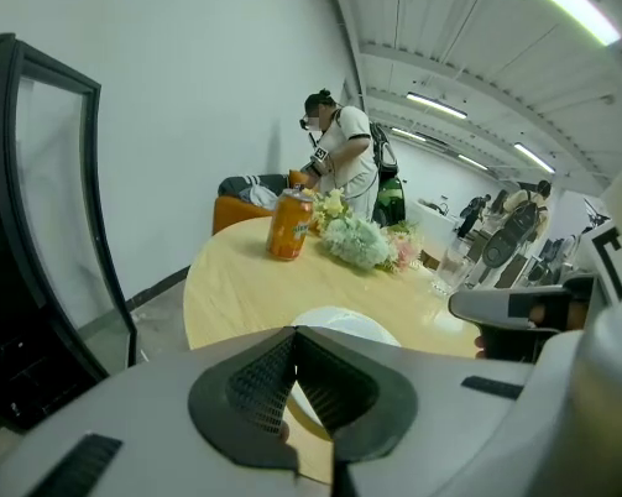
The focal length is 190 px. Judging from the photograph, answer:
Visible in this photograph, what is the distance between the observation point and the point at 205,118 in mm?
735

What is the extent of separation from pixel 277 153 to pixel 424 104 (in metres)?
4.089

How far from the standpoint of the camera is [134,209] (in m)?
0.590

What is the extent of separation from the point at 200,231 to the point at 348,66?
3.408m

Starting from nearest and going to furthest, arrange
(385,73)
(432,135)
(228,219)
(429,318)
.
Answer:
(429,318) → (228,219) → (385,73) → (432,135)

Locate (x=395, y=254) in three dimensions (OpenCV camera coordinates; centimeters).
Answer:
(17.0, 1.2, 36.6)

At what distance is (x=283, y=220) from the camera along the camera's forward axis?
287 millimetres

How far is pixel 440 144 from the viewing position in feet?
14.822

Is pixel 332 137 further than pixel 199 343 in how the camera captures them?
Yes

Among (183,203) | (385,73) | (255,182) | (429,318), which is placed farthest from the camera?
(385,73)

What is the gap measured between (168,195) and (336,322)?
0.953 m

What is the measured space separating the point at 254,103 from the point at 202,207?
76.9 centimetres

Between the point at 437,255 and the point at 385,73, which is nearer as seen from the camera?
the point at 437,255

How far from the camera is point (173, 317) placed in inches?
31.60

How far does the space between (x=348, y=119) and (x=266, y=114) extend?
0.658 metres

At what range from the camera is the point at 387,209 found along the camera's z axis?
1121 millimetres

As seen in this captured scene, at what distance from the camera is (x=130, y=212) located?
576 millimetres

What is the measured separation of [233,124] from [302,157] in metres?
1.339

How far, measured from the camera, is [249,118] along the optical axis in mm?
1027

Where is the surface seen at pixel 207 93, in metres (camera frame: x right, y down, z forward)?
(-0.496, -0.764, 0.662)

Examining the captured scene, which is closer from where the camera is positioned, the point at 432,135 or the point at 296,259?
the point at 296,259

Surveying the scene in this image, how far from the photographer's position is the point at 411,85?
9.037ft

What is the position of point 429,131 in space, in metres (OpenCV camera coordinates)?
(3.344, -3.144, 4.213)
